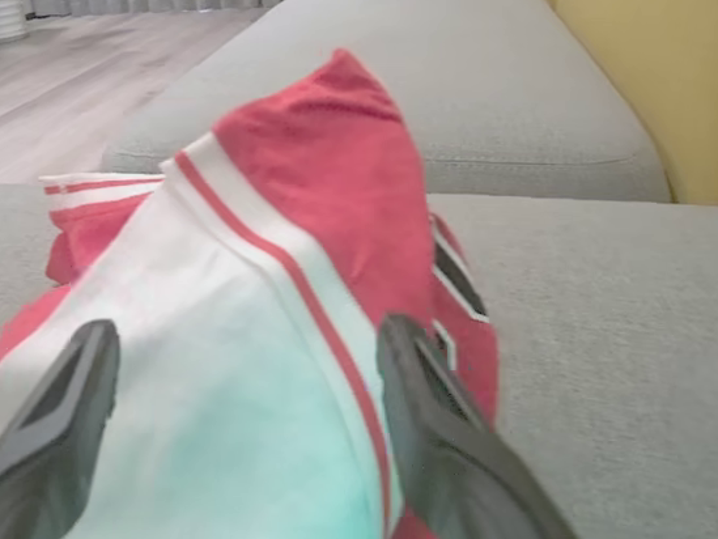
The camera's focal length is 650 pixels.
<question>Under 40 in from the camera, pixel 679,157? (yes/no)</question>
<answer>Yes.</answer>
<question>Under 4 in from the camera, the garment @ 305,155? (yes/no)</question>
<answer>No.</answer>
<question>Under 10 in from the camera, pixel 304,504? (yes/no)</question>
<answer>Yes.</answer>
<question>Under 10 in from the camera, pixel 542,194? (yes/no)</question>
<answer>No.</answer>
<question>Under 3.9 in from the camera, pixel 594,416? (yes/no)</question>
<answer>No.</answer>
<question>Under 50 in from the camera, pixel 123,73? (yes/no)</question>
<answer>No.</answer>
